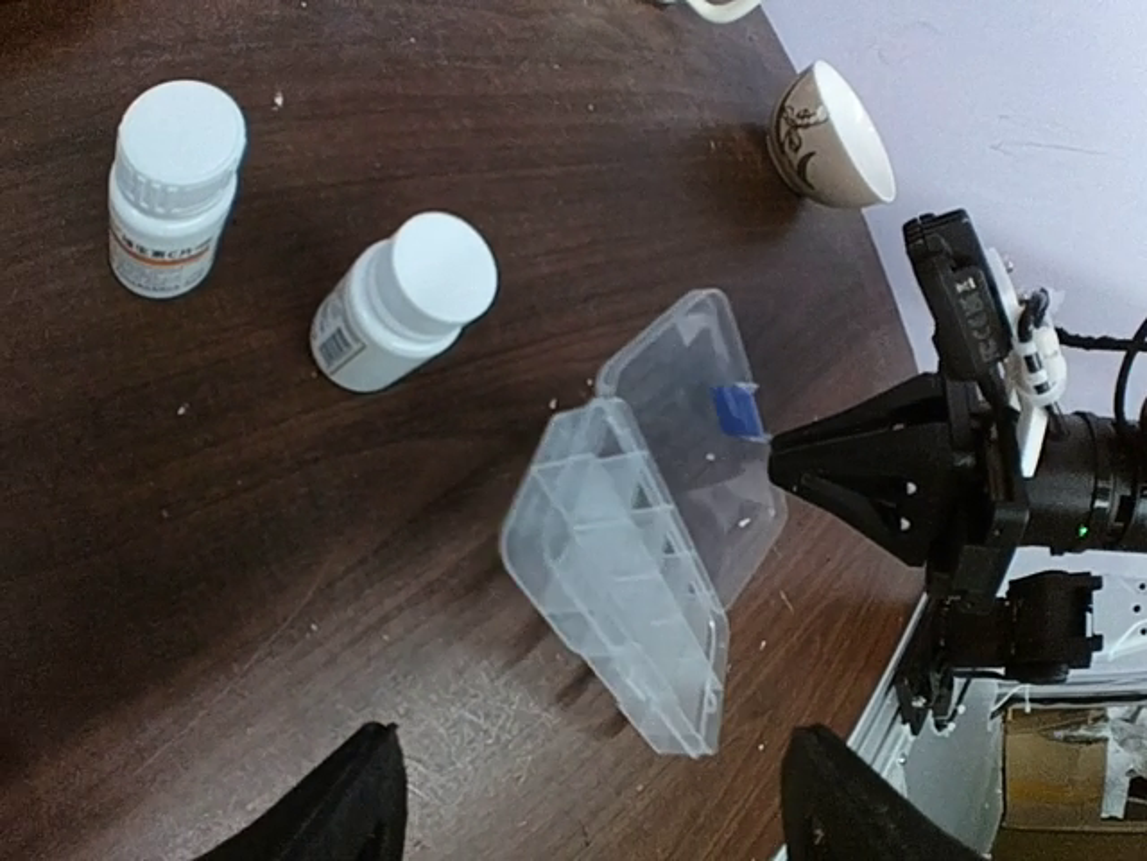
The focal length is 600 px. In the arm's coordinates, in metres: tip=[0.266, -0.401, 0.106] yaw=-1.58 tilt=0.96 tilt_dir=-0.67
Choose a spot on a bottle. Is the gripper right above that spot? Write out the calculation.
Bottle: at (181, 142)
Where the gripper would land: (385, 691)
Gap right in the image ≈ -0.085 m
Gap up in the image ≈ 0.113 m
Image right, in the arm's axes = (cos(yaw), sin(yaw)) = (cos(-1.58), sin(-1.58)) = (-0.009, -1.000)
Image up, in the arm's axes = (-sin(yaw), cos(yaw)) = (1.000, -0.009)
Move = gap right · image right + gap up · image up = -0.085 · (-0.009, -1.000) + 0.113 · (1.000, -0.009) = (0.114, 0.084) m
Target = tip + move = (0.266, -0.401) + (0.114, 0.084) = (0.380, -0.317) m
Distance to move = √(0.114² + 0.084²) = 0.142 m
Lined up (within 0.02 m)? 0.142 ≥ 0.02, so no
